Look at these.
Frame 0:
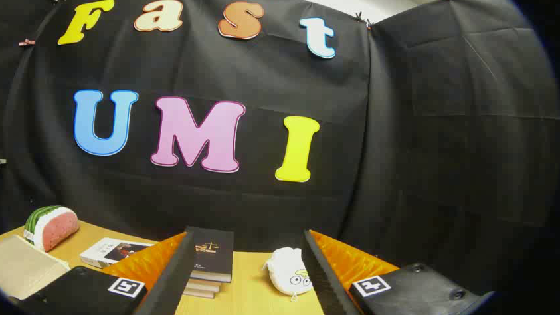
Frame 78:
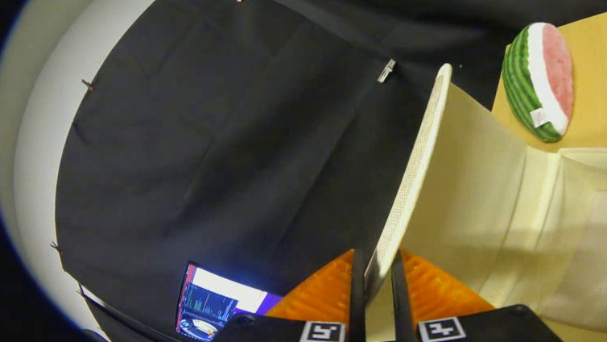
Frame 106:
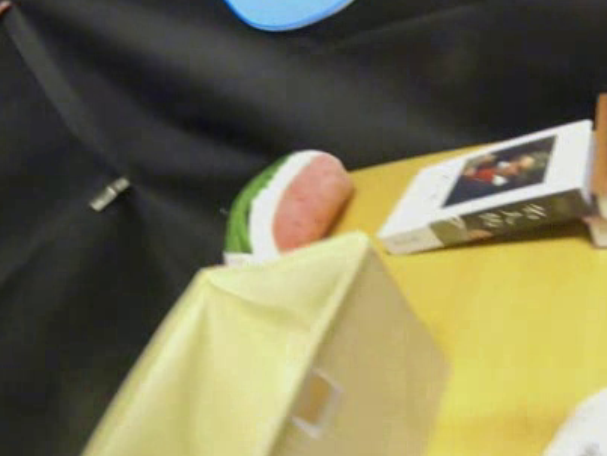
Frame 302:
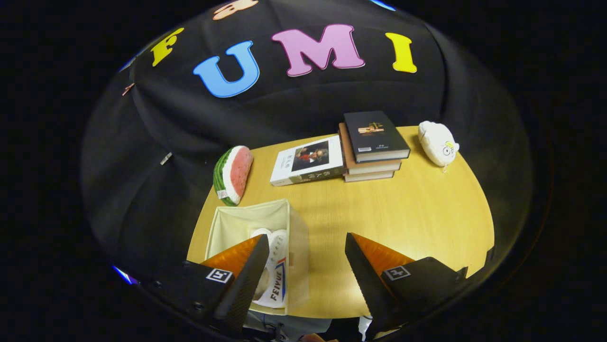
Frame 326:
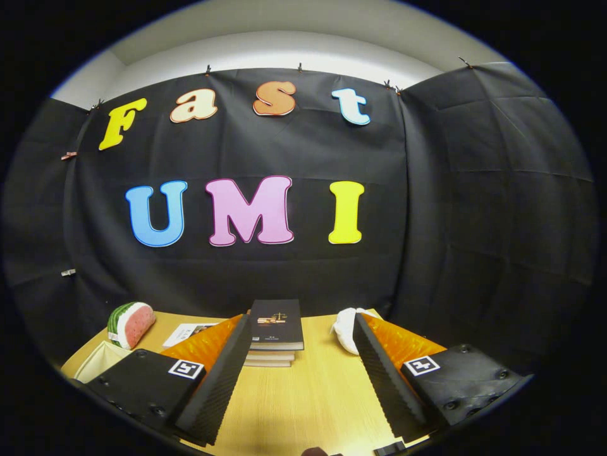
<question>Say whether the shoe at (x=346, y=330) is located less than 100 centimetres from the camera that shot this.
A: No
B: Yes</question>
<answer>B: Yes</answer>
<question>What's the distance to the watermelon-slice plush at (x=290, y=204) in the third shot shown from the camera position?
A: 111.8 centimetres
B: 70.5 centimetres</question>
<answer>B: 70.5 centimetres</answer>
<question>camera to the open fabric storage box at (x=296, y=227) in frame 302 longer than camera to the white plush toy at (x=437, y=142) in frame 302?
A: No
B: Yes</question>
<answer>A: No</answer>
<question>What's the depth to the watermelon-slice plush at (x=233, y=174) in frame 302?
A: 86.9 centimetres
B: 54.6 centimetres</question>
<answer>B: 54.6 centimetres</answer>
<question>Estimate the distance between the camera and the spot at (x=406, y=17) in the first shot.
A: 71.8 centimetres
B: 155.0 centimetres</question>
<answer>A: 71.8 centimetres</answer>
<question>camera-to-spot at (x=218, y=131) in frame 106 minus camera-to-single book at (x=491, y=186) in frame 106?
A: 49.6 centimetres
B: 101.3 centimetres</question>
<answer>A: 49.6 centimetres</answer>
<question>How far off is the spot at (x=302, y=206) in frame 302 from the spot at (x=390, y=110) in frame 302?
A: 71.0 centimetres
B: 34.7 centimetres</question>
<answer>A: 71.0 centimetres</answer>
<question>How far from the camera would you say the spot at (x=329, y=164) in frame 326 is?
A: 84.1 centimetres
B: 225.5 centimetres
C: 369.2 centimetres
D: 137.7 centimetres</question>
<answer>A: 84.1 centimetres</answer>
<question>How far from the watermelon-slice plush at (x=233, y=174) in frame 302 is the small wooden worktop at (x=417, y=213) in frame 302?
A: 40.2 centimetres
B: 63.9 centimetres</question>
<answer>B: 63.9 centimetres</answer>
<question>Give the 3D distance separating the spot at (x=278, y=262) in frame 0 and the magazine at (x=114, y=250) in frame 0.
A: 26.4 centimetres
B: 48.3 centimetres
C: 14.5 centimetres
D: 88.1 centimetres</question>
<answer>B: 48.3 centimetres</answer>
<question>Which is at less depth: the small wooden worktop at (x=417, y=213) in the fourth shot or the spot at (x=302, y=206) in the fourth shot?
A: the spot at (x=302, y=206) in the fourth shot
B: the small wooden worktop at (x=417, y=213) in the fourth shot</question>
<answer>B: the small wooden worktop at (x=417, y=213) in the fourth shot</answer>
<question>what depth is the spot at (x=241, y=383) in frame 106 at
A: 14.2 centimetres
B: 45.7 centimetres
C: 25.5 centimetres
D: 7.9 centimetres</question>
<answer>B: 45.7 centimetres</answer>
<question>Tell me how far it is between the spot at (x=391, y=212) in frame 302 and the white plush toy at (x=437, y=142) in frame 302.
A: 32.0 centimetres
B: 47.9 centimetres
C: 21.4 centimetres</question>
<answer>A: 32.0 centimetres</answer>
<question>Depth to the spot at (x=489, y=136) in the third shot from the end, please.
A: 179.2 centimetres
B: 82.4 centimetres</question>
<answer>B: 82.4 centimetres</answer>
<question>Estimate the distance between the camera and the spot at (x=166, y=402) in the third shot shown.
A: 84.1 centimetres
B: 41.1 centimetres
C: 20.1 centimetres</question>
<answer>B: 41.1 centimetres</answer>
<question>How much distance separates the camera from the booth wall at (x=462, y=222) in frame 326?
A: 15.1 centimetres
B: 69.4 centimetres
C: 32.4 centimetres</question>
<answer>B: 69.4 centimetres</answer>
